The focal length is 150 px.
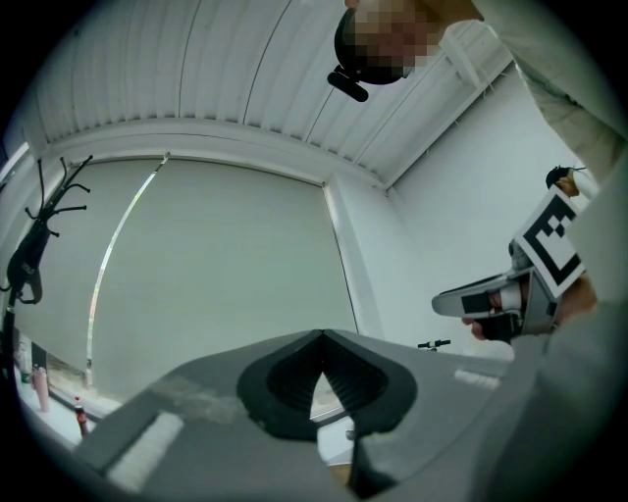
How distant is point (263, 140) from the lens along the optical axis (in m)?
1.196

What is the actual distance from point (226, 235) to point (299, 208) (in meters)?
0.680

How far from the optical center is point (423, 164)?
4.935 ft

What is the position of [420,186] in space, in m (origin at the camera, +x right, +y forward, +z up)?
(1.336, 1.562, 0.853)

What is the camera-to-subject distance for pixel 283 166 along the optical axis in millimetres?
1436

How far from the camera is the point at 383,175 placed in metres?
1.859

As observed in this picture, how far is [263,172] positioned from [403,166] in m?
1.693

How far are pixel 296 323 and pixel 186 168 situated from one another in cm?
159.3

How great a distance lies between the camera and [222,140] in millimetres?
1071

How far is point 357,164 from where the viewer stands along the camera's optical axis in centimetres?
174.2

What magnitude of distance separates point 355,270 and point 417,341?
75.4 cm

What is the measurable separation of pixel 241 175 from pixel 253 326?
1.283m

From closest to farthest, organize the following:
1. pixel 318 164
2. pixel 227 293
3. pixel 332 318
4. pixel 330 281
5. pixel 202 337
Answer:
pixel 202 337 < pixel 227 293 < pixel 332 318 < pixel 330 281 < pixel 318 164

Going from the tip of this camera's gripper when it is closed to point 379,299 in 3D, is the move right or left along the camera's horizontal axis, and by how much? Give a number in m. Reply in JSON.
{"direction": "right", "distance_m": 0.419}

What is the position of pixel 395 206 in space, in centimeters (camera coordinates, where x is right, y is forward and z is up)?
(110.6, 184.2, 65.0)

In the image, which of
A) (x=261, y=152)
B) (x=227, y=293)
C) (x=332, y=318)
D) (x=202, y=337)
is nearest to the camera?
(x=202, y=337)

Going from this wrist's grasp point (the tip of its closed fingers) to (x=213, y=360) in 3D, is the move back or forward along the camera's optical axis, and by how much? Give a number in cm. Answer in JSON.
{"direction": "back", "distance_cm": 5.1}

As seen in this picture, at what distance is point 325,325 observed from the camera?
35.31 inches

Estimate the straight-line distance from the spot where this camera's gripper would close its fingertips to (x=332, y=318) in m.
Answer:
0.919

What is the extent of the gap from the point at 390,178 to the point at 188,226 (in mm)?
2253

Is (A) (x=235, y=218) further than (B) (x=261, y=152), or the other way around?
(B) (x=261, y=152)

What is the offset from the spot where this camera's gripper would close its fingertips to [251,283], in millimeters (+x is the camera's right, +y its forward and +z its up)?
(-384, 716, -127)

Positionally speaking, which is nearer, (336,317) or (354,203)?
(336,317)

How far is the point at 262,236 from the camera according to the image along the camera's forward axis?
100.8 centimetres

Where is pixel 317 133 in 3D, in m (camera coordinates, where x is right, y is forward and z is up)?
(0.021, 1.354, 1.306)

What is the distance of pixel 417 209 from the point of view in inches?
62.76

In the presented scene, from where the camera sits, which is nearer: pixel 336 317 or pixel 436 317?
pixel 336 317
